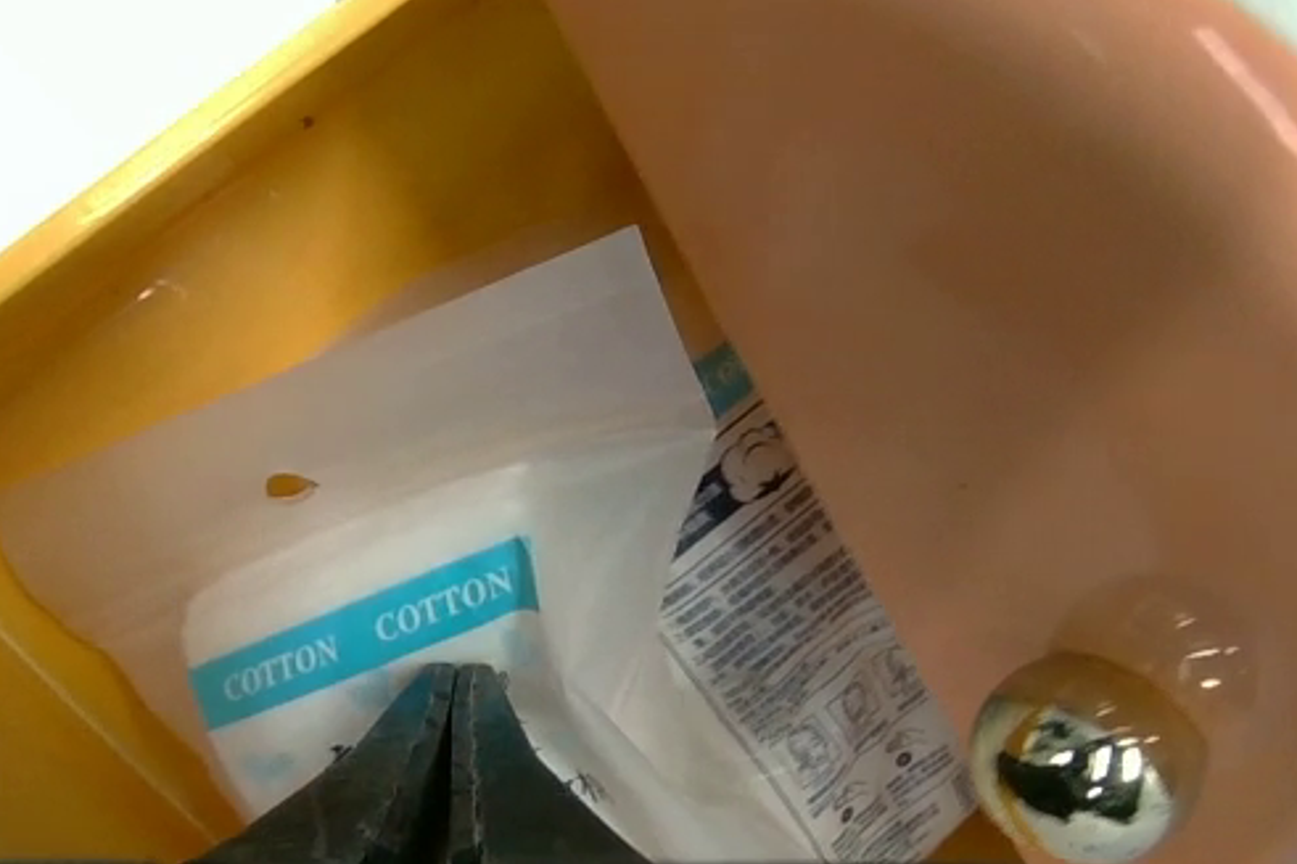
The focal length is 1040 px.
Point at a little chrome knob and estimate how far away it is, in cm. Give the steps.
Position in the image: (1086, 759)
Endpoints: (1028, 844), (1139, 677)
Apparent span = sqrt((1139 - 1028)**2 + (844 - 677)**2) = 201 px
Physical span ~ 2.3 cm
Depth = focal length * physical span / apparent span = 1040 * 2.3 / 201 = 11.9 cm
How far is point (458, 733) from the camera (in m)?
0.117
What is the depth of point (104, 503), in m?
0.167
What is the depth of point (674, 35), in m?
0.099
